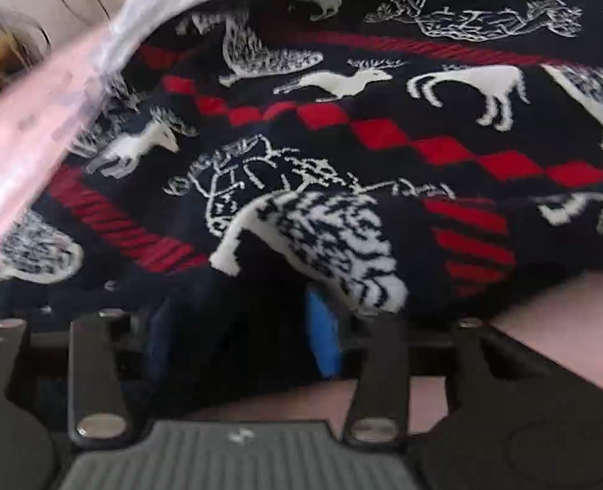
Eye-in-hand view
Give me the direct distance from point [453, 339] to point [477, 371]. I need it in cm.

Estimated: 1.5 cm.

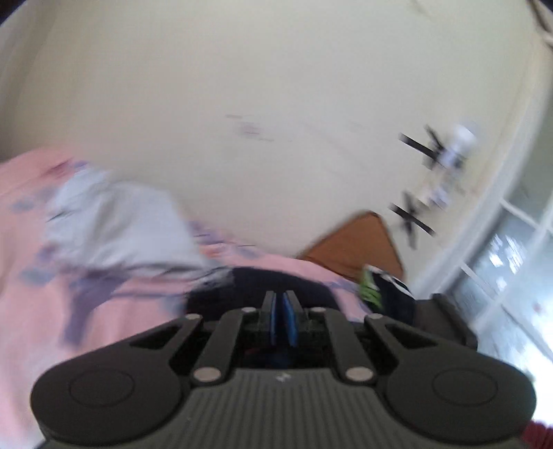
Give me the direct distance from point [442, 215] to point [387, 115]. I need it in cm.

Estimated: 40.0 cm.

